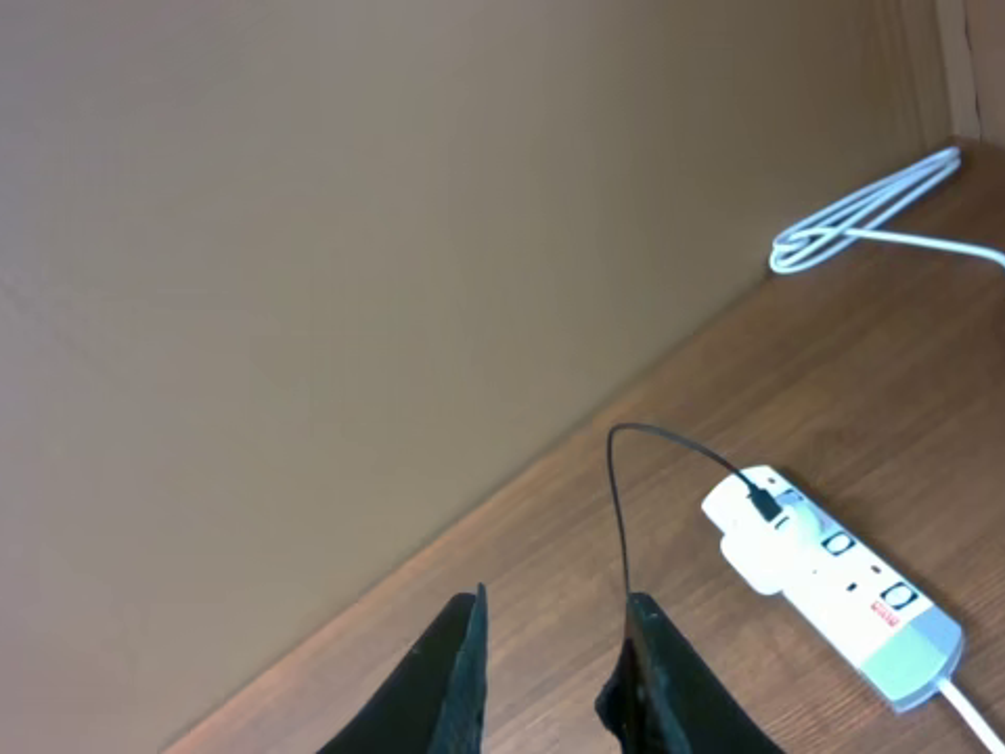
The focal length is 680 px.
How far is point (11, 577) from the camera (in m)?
0.587
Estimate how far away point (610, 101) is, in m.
0.571
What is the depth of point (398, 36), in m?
0.487
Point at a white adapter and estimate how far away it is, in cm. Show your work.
Position in the image: (798, 556)
Opposite edges: (717, 487), (943, 680)
Apparent size = √((943 - 717)² + (680 - 487)²) = 297 px
Actual size ≈ 20.4 cm
Distance from the camera = focal length × actual size / apparent size = 680 × 20.4 / 297 = 46.7 cm
